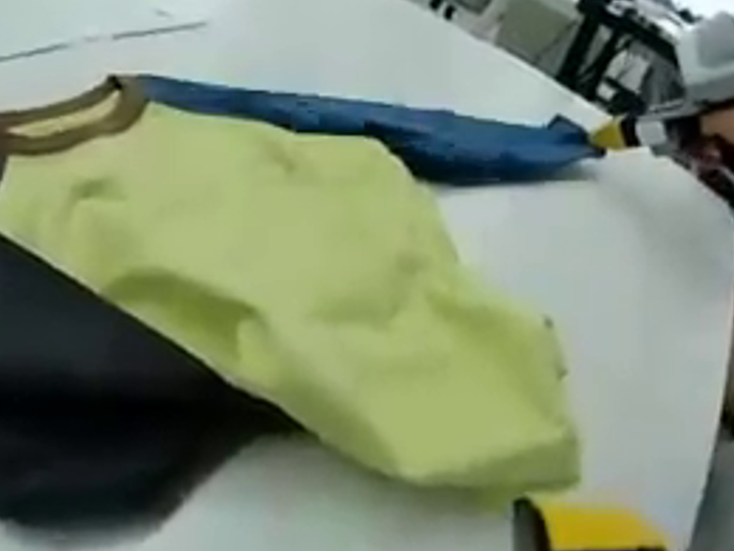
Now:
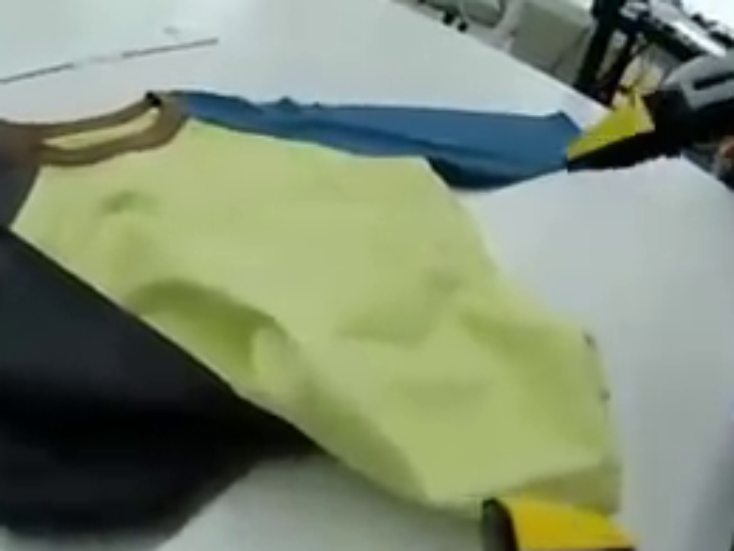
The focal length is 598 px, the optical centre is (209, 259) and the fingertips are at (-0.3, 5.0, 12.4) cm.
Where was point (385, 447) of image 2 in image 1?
[362, 428]
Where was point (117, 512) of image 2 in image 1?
[107, 500]
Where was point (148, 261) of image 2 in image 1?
[123, 249]
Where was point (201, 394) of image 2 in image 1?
[189, 382]
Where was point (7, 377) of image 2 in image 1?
out of view
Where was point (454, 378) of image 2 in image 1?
[422, 358]
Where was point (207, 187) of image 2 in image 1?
[171, 172]
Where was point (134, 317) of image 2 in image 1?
[115, 307]
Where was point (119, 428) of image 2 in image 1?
[107, 417]
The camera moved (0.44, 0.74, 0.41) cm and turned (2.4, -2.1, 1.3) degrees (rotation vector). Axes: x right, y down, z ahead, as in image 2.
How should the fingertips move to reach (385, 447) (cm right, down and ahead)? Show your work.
Same point in image 1: (362, 428)
Lens distortion: too large to triangulate
Estimated depth: about 18.7 cm
Right of the camera: about 5.9 cm
Down from the camera: about 6.3 cm
Offset = (right, down, depth) - fingertips = (5.9, 6.3, 18.7) - (-0.3, 5.0, 12.4) = (6.2, 1.3, 6.3) cm
If I closed now, would that point be between the fingertips? no
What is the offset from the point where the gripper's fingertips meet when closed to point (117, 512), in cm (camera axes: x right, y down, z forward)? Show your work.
Same point in image 1: (107, 500)
Lens distortion: significant, but it mostly cancels in the depth
Without the rotation = (107, 500) rotated by (-2.4, 2.1, -1.3) degrees = (134, 530)
Disparity in y = 530 - 512 = 18 px
Pixels from centre = 530 - 259 = 271 px
Depth = (focal length * move down - pixels from centre * move ahead) / disparity = (598 * 0.74 - 271 * 0.41) / 18 = (442.52 - 111.11) / 18 = 331.41 / 18 = 18.4 cm
Right of the camera: about -3.1 cm
Down from the camera: about 8.4 cm
Offset = (right, down, depth) - fingertips = (-3.1, 8.4, 18.4) - (-0.3, 5.0, 12.4) = (-2.8, 3.4, 6.0) cm
If I closed now, would that point be between the fingertips? no
